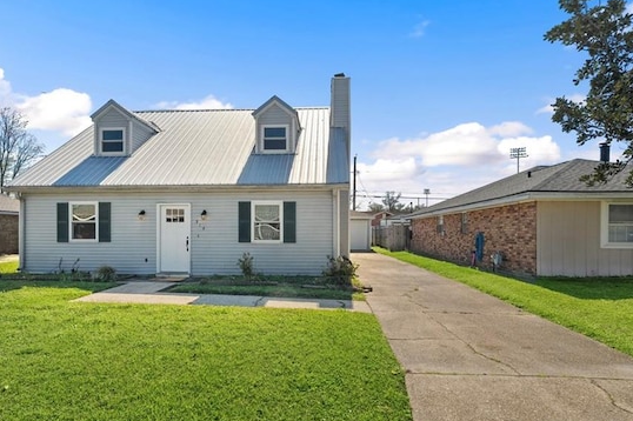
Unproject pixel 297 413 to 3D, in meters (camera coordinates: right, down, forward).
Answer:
(-0.18, 1.77, 3.38)

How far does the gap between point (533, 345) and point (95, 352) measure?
600 cm

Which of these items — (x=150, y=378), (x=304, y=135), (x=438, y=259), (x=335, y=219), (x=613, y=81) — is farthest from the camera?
(x=438, y=259)

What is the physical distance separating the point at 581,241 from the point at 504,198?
97.3 inches

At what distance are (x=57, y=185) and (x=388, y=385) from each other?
1165 cm

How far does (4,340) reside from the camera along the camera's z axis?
497cm

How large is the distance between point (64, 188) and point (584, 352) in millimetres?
13065

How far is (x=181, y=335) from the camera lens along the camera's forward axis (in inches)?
210

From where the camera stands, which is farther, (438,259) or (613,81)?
(438,259)

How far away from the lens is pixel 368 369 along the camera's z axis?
437 cm

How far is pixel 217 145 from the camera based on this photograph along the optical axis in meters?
13.4

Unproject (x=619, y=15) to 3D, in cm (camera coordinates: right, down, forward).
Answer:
(443, -287, 574)

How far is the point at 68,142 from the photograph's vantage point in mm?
13852

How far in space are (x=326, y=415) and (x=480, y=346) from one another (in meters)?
3.23

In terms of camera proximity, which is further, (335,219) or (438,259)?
(438,259)

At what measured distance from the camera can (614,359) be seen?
17.3ft

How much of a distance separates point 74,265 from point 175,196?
3.86m

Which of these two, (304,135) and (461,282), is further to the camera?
(304,135)

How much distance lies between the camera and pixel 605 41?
591 centimetres

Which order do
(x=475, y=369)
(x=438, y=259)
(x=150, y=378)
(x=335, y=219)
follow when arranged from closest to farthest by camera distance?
(x=150, y=378), (x=475, y=369), (x=335, y=219), (x=438, y=259)

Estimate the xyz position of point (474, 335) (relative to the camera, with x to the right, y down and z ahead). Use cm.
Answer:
(248, 197, 622)

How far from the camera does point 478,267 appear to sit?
15.1 meters

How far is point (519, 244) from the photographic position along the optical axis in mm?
12779
